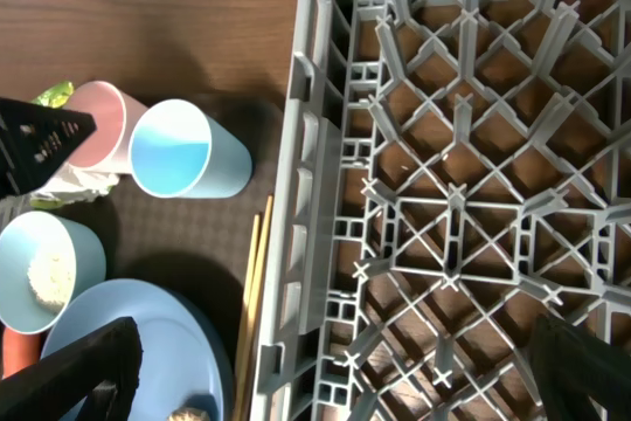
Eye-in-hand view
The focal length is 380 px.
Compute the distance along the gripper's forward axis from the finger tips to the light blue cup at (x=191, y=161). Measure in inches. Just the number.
10.2
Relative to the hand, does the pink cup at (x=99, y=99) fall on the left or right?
left
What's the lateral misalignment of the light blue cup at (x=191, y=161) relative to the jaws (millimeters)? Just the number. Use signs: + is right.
-134
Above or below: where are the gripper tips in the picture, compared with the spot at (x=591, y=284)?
below
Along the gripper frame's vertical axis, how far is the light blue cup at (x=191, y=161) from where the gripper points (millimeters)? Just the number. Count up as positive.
-33
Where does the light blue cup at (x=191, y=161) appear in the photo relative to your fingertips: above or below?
above
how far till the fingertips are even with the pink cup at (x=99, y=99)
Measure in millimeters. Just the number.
257
